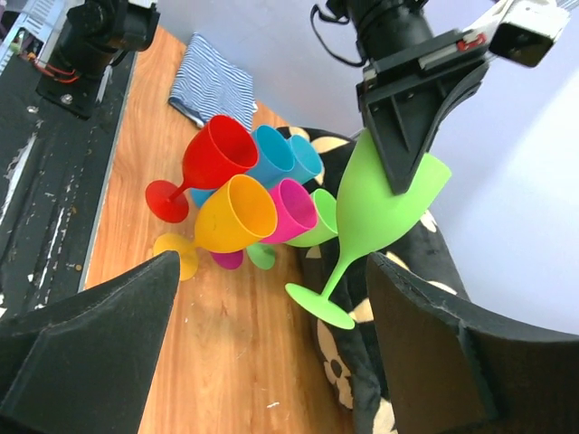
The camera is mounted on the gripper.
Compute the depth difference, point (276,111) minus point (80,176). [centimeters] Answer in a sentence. The difference in camera distance, point (276,111) minus point (80,176), is 57 cm.
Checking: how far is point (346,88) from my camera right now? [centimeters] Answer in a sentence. The distance from the camera to point (346,88) is 99 cm.
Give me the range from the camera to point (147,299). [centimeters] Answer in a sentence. From the lens, point (147,299) is about 12 cm away.
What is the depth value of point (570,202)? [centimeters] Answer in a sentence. The distance from the camera to point (570,202) is 70 cm.
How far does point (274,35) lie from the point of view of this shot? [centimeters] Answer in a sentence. Point (274,35) is at a depth of 84 cm.
